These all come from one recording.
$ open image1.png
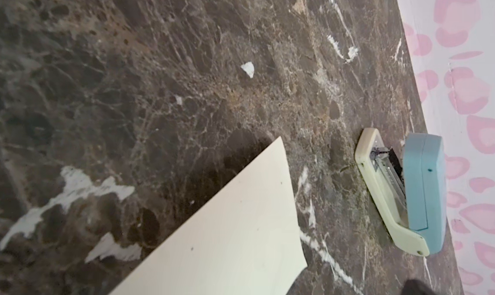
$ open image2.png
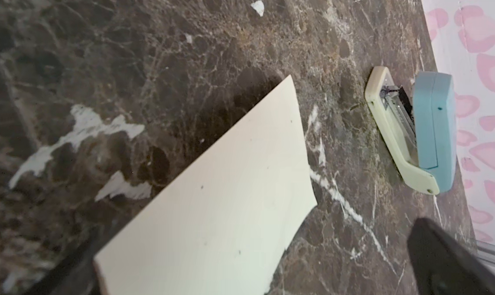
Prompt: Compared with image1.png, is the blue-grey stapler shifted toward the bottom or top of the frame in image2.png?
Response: Top

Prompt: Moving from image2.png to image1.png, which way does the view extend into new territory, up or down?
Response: Up

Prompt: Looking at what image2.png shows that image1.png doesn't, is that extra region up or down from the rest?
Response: Down

